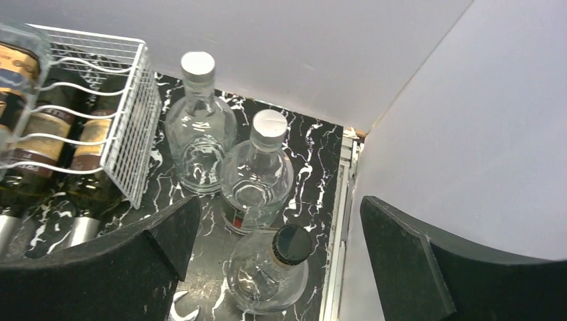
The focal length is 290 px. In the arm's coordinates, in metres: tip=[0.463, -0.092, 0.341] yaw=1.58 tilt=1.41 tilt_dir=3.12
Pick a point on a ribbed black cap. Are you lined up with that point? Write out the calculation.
Ribbed black cap: at (292, 244)
Spot straight below the gripper: (248, 264)
Error right in the image ≈ 0.022 m
Error up in the image ≈ -0.004 m
Image right, in the arm's axes = (cos(yaw), sin(yaw)) = (cos(1.58), sin(1.58)) = (-0.009, 1.000)
Image up, in the arm's axes = (-sin(yaw), cos(yaw)) = (-1.000, -0.009)
Move = error right × image right + error up × image up = 0.022 × (-0.009, 1.000) + (-0.004) × (-1.000, -0.009) = (0.004, 0.022) m
New position = tip + move = (0.463, -0.092) + (0.004, 0.022) = (0.467, -0.070) m
Length of the move = √(0.004² + 0.022²) = 0.022 m
Lined up (within 0.02 m)? 0.022 ≥ 0.02, so no
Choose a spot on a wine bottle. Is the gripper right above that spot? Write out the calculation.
Wine bottle: at (93, 193)
Spot straight below the gripper: (248, 264)
Error right in the image ≈ -0.201 m
Error up in the image ≈ 0.102 m
Image right, in the arm's axes = (cos(yaw), sin(yaw)) = (cos(1.58), sin(1.58)) = (-0.009, 1.000)
Image up, in the arm's axes = (-sin(yaw), cos(yaw)) = (-1.000, -0.009)
Move = error right × image right + error up × image up = -0.201 × (-0.009, 1.000) + 0.102 × (-1.000, -0.009) = (-0.100, -0.202) m
New position = tip + move = (0.463, -0.092) + (-0.100, -0.202) = (0.363, -0.294) m
Length of the move = √((-0.100)² + (-0.202)²) = 0.225 m
Lined up (within 0.02 m)? 0.225 ≥ 0.02, so no
